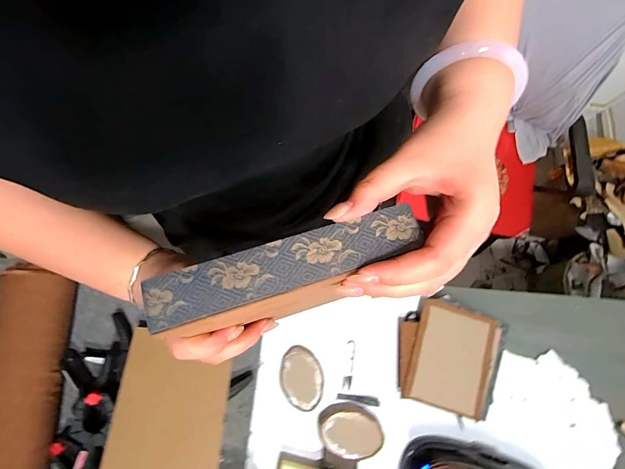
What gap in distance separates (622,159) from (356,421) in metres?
1.232

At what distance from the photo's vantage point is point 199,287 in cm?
18.8

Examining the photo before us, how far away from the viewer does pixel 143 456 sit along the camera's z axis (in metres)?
0.580

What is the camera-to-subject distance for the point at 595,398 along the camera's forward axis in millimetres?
697

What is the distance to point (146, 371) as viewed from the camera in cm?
64.1

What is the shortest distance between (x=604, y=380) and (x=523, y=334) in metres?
0.184

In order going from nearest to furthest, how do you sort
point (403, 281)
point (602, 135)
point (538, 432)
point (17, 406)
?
point (403, 281) → point (17, 406) → point (538, 432) → point (602, 135)

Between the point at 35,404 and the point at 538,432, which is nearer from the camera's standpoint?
the point at 35,404

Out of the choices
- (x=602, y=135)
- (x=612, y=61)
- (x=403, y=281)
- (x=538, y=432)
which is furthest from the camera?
(x=602, y=135)

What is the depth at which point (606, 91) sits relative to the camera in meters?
1.226

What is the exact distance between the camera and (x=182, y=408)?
626 mm

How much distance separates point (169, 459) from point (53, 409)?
265 mm

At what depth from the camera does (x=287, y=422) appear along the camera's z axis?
675mm

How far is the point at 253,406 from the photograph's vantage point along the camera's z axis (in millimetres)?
682

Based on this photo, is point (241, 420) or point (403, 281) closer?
point (403, 281)

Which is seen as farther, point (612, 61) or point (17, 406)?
point (612, 61)

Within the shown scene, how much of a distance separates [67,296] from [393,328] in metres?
0.690

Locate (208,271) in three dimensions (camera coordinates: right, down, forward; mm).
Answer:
(-61, 22, 191)

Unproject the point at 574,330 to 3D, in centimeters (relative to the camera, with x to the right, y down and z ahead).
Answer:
(57.7, 21.2, 72.6)

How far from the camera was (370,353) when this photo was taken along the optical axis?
27.56 inches

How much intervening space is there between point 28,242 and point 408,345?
0.647 m

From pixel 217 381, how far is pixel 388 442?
0.368m

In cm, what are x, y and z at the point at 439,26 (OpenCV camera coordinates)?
(8.3, -13.5, 21.4)
